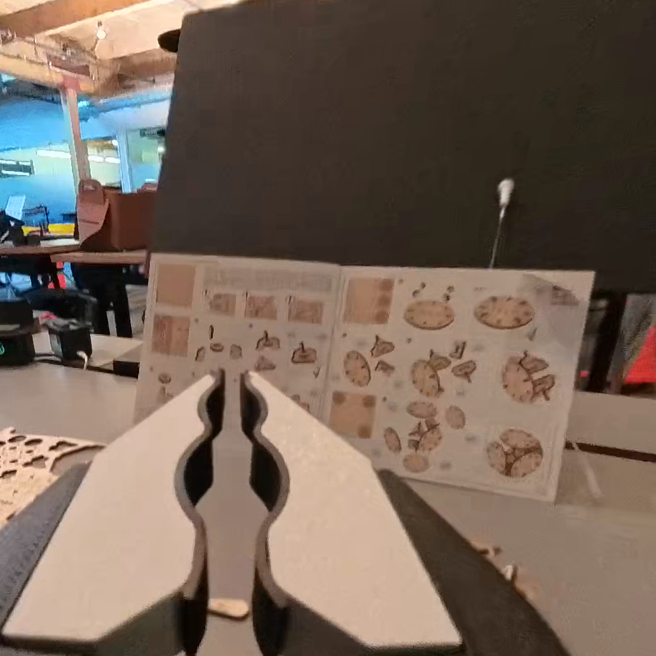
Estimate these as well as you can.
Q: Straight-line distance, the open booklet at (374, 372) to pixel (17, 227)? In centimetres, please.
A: Estimated: 271.2 cm.
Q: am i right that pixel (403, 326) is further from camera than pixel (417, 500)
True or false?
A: True
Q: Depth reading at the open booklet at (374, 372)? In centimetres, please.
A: Roughly 41.5 cm.
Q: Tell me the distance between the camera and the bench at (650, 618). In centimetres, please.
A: Estimated at 26.6 cm.
